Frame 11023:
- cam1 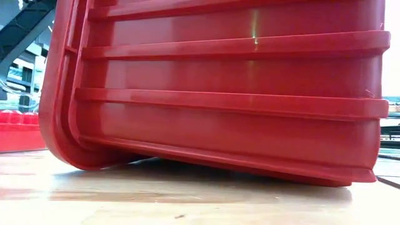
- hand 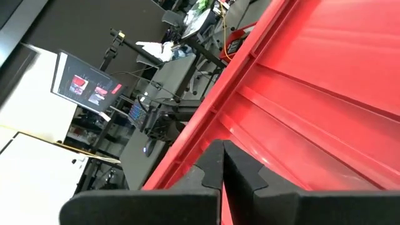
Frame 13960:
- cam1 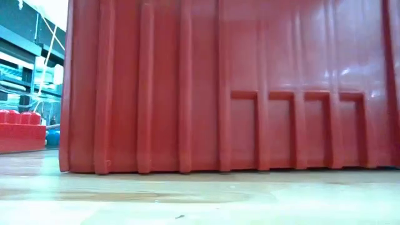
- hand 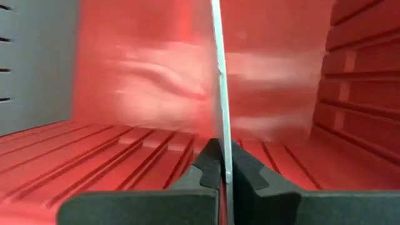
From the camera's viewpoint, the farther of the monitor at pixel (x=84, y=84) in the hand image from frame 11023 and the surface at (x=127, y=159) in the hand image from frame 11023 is the surface at (x=127, y=159) in the hand image from frame 11023.
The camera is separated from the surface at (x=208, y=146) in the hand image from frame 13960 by 0.1 m.
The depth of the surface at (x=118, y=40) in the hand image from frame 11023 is 1.2 m.
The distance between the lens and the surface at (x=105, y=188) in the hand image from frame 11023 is 3.1 m.
